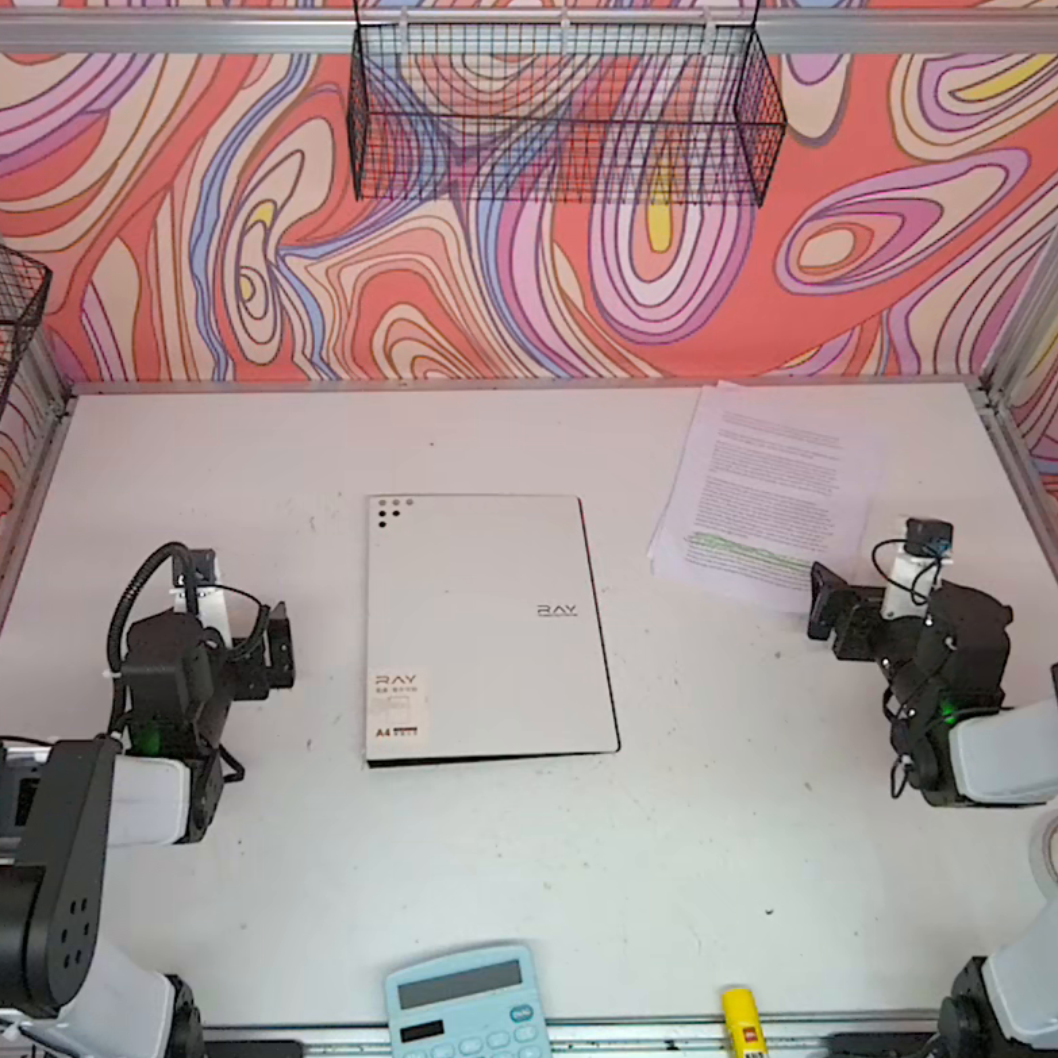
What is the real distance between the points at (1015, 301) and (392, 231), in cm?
75.9
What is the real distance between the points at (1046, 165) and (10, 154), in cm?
109.6
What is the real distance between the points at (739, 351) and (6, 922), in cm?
104.0
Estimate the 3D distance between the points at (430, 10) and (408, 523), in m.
0.515
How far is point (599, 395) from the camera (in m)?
1.270
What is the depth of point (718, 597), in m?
1.061
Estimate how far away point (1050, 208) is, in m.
1.103
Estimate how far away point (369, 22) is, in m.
0.908
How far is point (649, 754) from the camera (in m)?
0.927
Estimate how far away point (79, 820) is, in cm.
48.0
